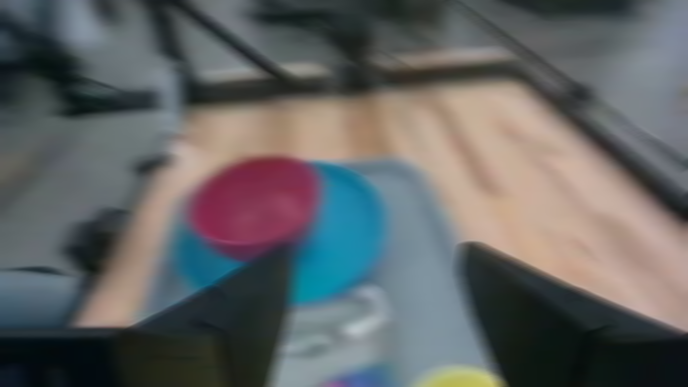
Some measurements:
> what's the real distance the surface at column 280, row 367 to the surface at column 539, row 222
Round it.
36cm.
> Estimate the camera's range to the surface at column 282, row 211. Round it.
45cm.
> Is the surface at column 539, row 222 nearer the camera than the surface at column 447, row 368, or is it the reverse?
The surface at column 447, row 368.
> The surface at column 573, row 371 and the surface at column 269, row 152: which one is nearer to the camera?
The surface at column 573, row 371.
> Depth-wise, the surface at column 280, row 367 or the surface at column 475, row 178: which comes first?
The surface at column 280, row 367.
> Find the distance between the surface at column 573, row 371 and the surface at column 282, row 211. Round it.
41cm.
